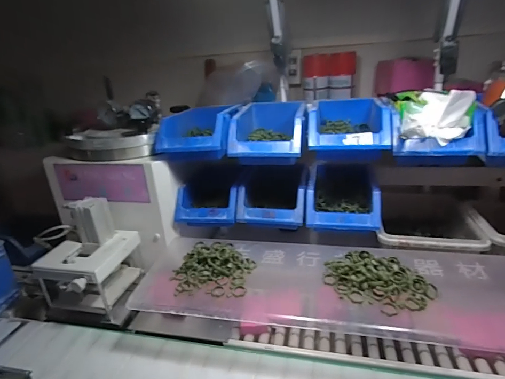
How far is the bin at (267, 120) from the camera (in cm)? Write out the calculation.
Edge pixels: (228, 133), (303, 133)
Real span ≈ 13.9 cm
Span in the image = 303 − 228 = 75 px
Focal length ≈ 320 px
Distance from the camera = focal length × real span ÷ span in the image = 320 × 13.9 ÷ 75 = 59.3 cm
